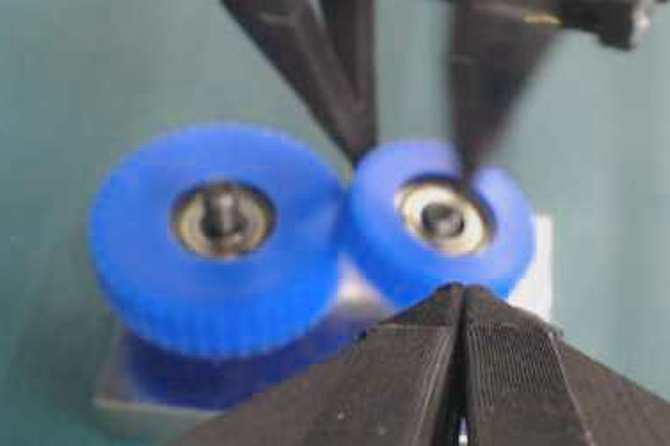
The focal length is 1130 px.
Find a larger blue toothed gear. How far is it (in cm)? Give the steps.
Pixel: (201, 306)
Opposite edges: (89, 233), (334, 249)
Size in pixels = sqrt((334 - 89)^2 + (249 - 233)^2) = 246 px
Real size: about 7.7 cm
Depth = focal length * real size / size in pixels = 1130 * 7.7 / 246 = 35.4 cm
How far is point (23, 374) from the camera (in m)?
0.390
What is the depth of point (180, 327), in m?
0.348
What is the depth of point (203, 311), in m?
0.344
